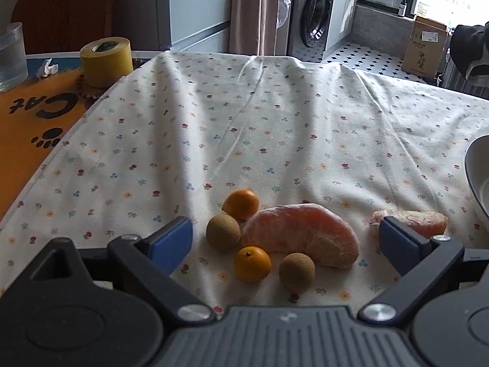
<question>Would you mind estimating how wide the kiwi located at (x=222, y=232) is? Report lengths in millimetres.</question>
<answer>Maybe 26 millimetres.</answer>
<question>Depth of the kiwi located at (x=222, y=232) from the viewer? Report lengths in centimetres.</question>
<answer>Around 22.0 centimetres.</answer>
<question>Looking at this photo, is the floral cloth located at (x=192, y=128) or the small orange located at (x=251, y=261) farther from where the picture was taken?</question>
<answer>The floral cloth is farther.</answer>
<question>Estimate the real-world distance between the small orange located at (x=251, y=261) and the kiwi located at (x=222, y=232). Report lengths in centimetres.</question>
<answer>My estimate is 3.1 centimetres.</answer>
